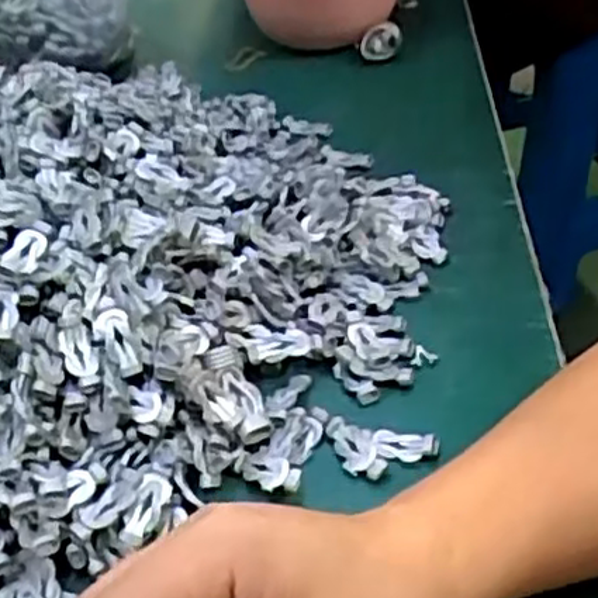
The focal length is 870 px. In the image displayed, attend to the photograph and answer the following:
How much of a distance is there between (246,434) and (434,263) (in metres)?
0.147

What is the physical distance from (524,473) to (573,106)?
0.941 metres

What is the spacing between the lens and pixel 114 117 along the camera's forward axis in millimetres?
468

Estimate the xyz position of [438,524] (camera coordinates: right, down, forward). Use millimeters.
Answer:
(45, 72, 283)

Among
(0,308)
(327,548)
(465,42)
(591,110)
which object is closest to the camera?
(327,548)

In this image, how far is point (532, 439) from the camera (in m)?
0.305

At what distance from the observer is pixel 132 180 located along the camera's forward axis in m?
0.450

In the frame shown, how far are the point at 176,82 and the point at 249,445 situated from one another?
0.277 metres

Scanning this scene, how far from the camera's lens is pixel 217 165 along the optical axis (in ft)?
1.607

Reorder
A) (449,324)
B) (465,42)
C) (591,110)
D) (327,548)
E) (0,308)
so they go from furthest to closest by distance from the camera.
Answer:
(591,110) → (465,42) → (449,324) → (0,308) → (327,548)

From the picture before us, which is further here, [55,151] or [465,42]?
[465,42]

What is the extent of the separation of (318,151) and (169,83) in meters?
0.107

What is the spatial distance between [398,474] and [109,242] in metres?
0.165

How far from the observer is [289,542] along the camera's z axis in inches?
10.17

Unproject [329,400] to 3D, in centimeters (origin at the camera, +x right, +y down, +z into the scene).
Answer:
(1.4, 4.6, 40.0)

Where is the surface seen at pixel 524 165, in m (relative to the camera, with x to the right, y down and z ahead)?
(0.324, -0.192, 1.243)

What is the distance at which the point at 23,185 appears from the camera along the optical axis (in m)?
0.426

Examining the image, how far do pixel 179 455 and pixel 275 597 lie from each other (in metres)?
0.125

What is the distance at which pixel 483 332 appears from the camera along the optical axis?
425 millimetres

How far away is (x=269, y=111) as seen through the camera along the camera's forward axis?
58.0 centimetres

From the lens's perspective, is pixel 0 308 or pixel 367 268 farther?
pixel 367 268

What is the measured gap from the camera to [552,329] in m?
0.420

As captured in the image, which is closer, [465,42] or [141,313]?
[141,313]
